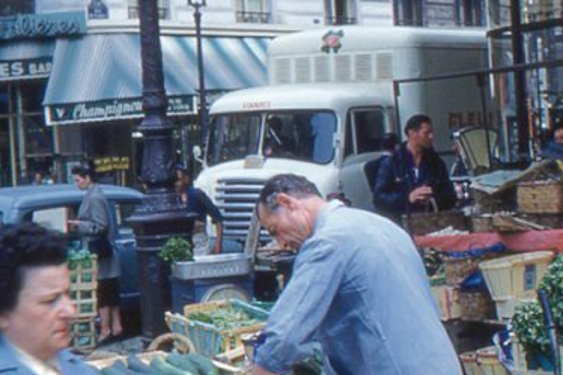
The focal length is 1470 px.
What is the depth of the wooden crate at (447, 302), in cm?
1301.6
